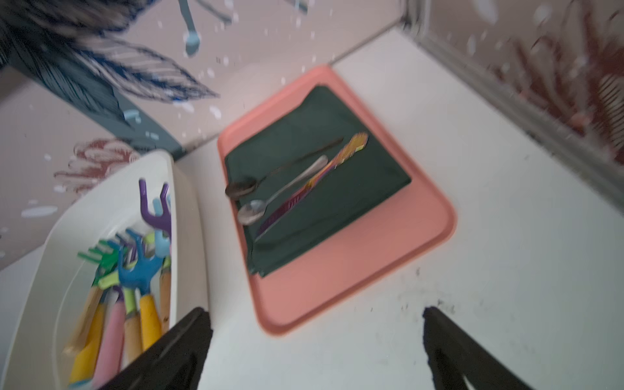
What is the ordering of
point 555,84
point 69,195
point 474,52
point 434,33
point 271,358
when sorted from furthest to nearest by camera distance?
point 69,195 > point 434,33 > point 474,52 > point 555,84 > point 271,358

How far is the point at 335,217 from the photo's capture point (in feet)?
0.97

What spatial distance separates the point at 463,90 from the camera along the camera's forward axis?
0.32 m

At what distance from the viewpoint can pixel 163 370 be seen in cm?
6.9

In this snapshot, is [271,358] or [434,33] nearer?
[271,358]

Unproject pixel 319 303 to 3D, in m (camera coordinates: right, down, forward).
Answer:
(0.009, 0.126, 0.268)

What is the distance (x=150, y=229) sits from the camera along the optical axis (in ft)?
1.40

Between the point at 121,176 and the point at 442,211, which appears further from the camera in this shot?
the point at 121,176

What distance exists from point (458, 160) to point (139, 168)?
21.29 inches

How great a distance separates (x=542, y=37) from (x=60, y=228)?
2.678ft

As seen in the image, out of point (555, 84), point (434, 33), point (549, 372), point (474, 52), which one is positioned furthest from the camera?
point (434, 33)

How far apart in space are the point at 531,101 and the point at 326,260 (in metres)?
0.39

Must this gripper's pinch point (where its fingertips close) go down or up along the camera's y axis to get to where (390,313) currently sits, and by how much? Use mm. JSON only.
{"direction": "down", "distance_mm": 73}

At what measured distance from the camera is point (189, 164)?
1.572ft

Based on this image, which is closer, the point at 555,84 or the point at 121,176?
the point at 555,84

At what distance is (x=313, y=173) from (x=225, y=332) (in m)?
0.24

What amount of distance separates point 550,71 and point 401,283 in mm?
347

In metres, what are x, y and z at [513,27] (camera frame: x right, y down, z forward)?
(0.298, -0.228, 0.324)

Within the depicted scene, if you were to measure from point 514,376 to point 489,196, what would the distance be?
0.25 metres

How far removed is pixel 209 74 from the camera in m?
0.45

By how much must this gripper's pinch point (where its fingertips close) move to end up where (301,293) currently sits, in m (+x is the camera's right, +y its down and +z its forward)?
(-0.014, 0.070, 0.185)

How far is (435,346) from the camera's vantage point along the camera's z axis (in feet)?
0.28

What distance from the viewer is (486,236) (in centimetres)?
24.0

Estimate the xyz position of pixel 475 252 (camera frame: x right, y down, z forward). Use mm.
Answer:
(177, 60, 238)

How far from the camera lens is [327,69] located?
1.420 ft

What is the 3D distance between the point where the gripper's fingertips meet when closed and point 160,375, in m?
0.06

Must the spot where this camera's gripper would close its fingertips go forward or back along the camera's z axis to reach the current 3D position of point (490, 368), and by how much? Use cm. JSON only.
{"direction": "back", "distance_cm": 3.3}
